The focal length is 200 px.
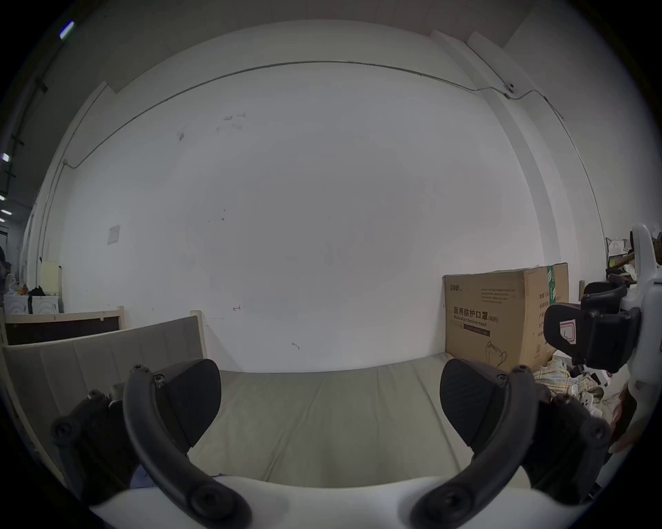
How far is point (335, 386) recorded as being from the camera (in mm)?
822

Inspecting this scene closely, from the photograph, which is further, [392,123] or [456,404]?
[392,123]

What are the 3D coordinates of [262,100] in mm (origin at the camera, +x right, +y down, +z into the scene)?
(-566, -1373, 1175)

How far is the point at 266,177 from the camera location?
3.634 feet

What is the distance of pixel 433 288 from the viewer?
1.08 metres

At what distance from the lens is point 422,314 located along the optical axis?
41.94 inches

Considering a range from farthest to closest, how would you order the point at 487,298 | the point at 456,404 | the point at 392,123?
the point at 392,123 → the point at 487,298 → the point at 456,404

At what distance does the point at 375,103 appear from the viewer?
1.18 metres

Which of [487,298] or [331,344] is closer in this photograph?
[487,298]

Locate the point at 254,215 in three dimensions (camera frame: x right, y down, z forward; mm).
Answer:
(-457, -296, 1083)

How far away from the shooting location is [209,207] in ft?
3.55

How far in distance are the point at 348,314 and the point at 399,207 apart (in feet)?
2.32

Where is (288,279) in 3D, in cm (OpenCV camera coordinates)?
(-23.4, 7.8, 105.7)

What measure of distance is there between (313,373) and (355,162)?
4.240 feet

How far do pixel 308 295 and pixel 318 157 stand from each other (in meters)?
0.85

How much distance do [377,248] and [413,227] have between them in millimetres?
270

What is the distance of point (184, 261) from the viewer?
41.14 inches

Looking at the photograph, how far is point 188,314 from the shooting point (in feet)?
3.33

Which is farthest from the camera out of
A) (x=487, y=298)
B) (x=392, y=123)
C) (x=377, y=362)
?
(x=392, y=123)

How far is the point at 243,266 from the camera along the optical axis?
1.06 metres

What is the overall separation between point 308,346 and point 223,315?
0.54 m

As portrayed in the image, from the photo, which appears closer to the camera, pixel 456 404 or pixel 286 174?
pixel 456 404

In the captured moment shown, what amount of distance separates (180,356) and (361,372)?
0.96 meters
